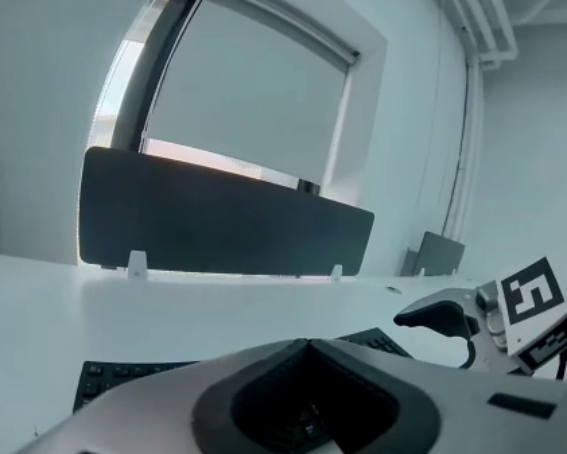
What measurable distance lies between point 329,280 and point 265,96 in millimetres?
694

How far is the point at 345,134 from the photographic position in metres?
0.82

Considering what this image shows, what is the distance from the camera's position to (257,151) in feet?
2.38

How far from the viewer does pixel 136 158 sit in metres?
0.34

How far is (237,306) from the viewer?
374 mm

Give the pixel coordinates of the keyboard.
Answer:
(117, 376)

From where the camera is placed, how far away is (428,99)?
2.851 feet

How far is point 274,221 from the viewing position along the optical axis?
501mm

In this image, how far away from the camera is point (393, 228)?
0.89 m

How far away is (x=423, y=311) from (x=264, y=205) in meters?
0.39

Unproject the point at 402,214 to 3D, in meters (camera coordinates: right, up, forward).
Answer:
(0.585, 0.067, 0.907)

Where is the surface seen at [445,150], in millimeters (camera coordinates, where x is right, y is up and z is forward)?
(1044, 529, 1060)

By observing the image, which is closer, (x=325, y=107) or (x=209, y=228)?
(x=209, y=228)

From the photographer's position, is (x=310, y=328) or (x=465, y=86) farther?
(x=465, y=86)

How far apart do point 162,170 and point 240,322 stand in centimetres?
32.2

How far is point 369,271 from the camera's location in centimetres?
85.9

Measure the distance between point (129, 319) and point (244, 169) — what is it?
24.59 inches

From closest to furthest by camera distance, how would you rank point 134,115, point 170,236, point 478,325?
point 478,325
point 170,236
point 134,115
